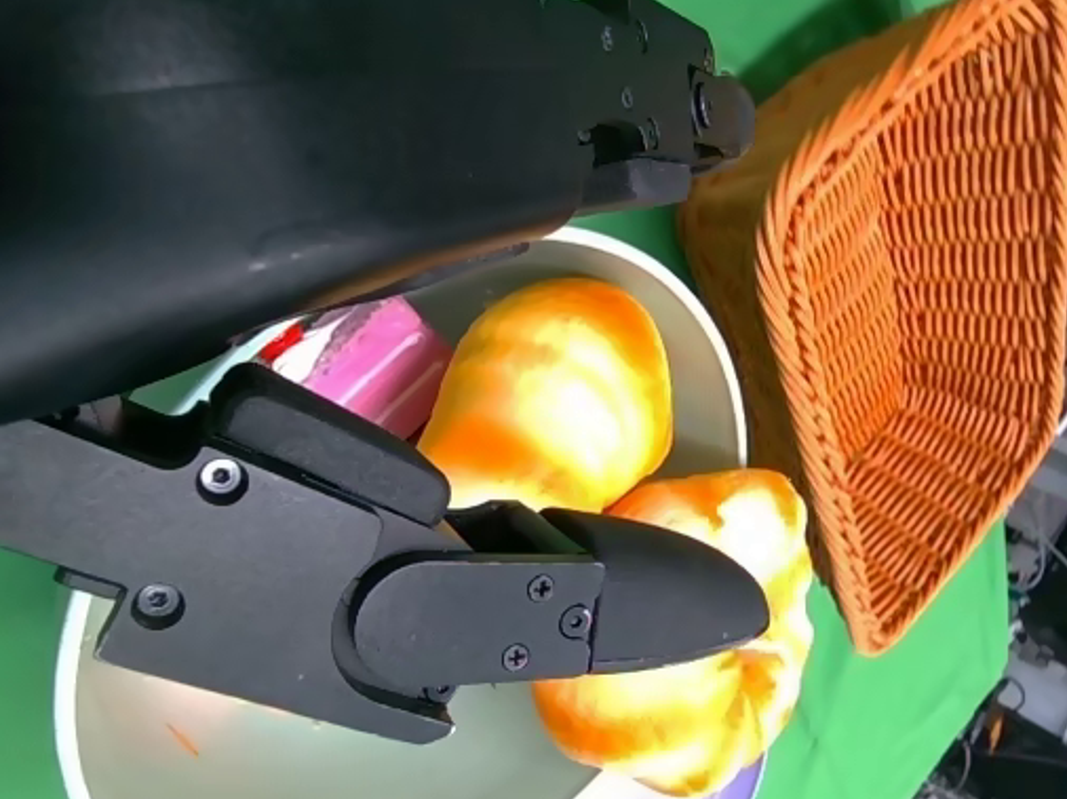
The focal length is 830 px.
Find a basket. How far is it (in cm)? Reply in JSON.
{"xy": [926, 258], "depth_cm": 43.9}
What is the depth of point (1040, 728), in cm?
264.2
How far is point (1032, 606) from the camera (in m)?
2.006
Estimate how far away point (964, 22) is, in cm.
28.3
